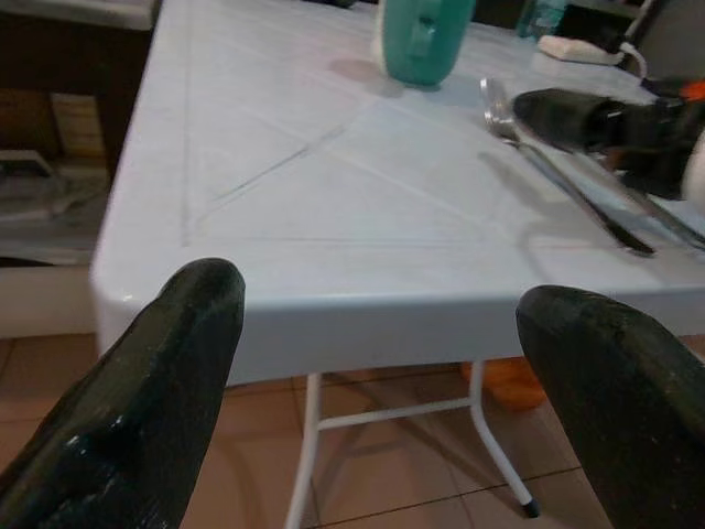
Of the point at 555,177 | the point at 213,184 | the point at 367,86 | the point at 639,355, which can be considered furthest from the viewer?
the point at 367,86

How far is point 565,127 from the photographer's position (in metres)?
0.245

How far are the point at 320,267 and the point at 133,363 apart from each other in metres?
0.116

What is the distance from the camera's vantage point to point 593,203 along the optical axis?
0.907 ft

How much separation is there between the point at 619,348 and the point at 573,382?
13 millimetres

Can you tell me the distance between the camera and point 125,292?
0.149 meters

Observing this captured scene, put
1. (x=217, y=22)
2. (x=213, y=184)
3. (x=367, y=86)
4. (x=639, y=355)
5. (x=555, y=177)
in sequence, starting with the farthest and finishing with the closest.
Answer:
(x=217, y=22)
(x=367, y=86)
(x=555, y=177)
(x=213, y=184)
(x=639, y=355)

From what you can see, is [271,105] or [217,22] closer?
[271,105]

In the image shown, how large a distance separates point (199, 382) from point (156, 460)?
15mm

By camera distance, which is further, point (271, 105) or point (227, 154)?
point (271, 105)

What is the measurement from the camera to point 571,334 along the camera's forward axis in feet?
0.274

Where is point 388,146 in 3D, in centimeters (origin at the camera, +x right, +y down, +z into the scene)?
(2.1, -7.7, 28.6)

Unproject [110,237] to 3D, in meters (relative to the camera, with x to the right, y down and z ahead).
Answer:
(-0.092, -0.011, 0.169)

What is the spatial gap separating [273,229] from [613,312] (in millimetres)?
140

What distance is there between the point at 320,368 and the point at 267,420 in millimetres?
792

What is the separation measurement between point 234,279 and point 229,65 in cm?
32.0

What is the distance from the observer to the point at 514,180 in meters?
0.281

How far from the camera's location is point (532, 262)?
21.1 cm

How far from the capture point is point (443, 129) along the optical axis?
0.330 meters

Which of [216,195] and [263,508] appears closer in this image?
[216,195]

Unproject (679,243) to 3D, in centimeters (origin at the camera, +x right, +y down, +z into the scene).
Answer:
(18.8, -1.4, 25.8)

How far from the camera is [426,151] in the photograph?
0.957 ft

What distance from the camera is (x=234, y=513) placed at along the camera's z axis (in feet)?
2.533
